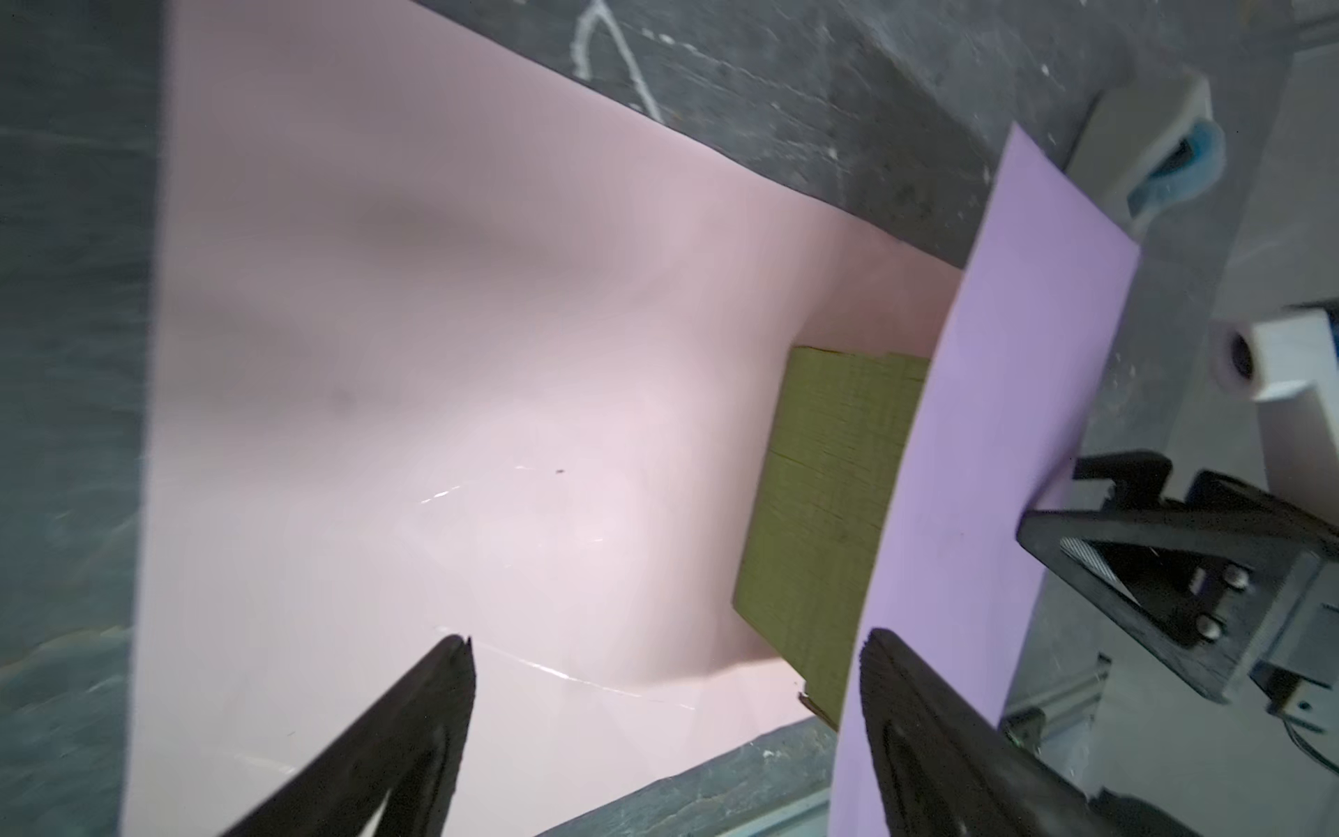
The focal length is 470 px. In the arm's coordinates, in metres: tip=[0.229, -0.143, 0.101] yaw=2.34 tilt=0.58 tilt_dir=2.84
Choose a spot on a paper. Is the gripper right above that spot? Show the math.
Paper: at (1029, 329)
Spot straight below the gripper: (537, 499)
Gap right in the picture ≈ 0.160 m
Gap up in the picture ≈ 0.056 m
Picture right, in the arm's axes = (cos(yaw), sin(yaw)) = (cos(2.34), sin(2.34)) = (-0.696, 0.718)
Picture up, in the arm's axes = (-sin(yaw), cos(yaw)) = (-0.718, -0.696)
Move = gap right × picture right + gap up × picture up = 0.160 × (-0.696, 0.718) + 0.056 × (-0.718, -0.696) = (-0.152, 0.076) m
Target = tip + move = (0.229, -0.143) + (-0.152, 0.076) = (0.077, -0.067) m
Distance to move = √((-0.152)² + 0.076²) = 0.170 m
Lined up (within 0.02 m)? 0.170 ≥ 0.02, so no
